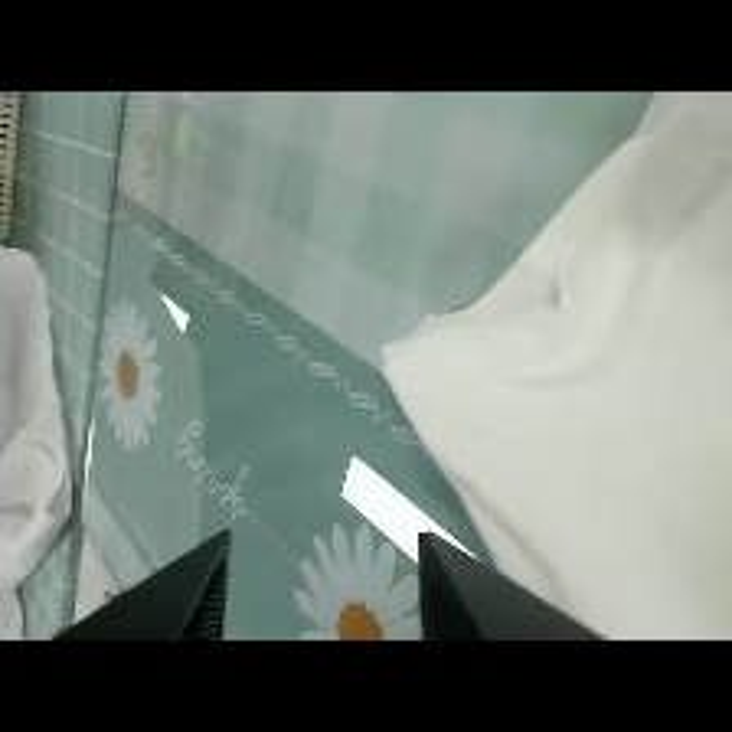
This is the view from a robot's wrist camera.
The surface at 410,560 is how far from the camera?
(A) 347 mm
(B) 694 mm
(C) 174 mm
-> (A) 347 mm
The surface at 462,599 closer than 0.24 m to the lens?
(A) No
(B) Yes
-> (B) Yes
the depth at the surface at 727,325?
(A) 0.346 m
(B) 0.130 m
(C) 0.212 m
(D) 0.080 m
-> (C) 0.212 m
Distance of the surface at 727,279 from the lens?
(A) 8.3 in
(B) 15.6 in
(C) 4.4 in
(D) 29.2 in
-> (A) 8.3 in
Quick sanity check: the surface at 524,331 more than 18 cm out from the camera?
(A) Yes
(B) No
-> (A) Yes
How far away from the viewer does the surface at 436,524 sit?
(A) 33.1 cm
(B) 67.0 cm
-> (A) 33.1 cm
